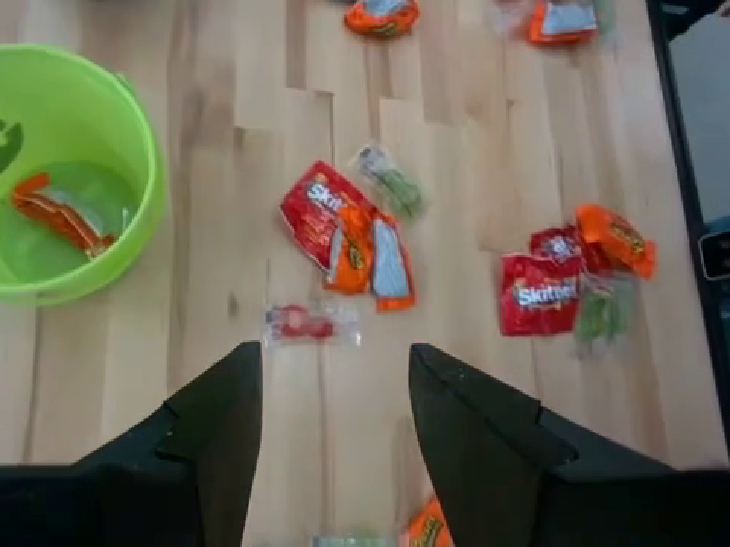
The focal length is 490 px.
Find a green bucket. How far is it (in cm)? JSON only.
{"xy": [17, 113], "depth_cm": 32.7}
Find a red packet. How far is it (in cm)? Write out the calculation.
Pixel: (540, 280)
Opposite edges: (501, 293), (578, 299)
Span in pixels = √((578 − 501)² + (299 − 293)²) = 77 px
Real span ≈ 7.0 cm
Depth = focal length × real span ÷ span in pixels = 490 × 7.0 ÷ 77 = 44.5 cm
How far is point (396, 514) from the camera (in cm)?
37.6
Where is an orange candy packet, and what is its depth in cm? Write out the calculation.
Pixel: (609, 230)
Opposite edges: (576, 212), (656, 262)
Span in pixels = √((656 − 576)² + (262 − 212)²) = 94 px
Real span ≈ 8.7 cm
Depth = focal length × real span ÷ span in pixels = 490 × 8.7 ÷ 94 = 45.4 cm
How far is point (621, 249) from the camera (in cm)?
44.1
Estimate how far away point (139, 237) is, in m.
0.29
